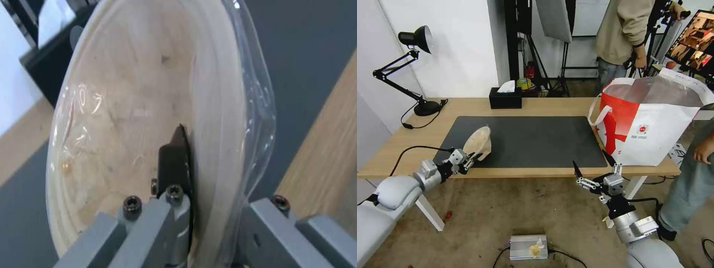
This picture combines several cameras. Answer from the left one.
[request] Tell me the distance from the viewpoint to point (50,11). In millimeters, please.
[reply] ~487 mm
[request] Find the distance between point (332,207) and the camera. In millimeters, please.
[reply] ~164 mm
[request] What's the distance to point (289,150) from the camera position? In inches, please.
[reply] ~7.8 in
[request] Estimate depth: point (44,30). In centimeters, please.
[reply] ~47.8 cm
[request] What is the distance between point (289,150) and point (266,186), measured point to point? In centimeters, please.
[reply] ~3.6 cm
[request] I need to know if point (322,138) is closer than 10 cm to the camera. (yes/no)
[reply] No
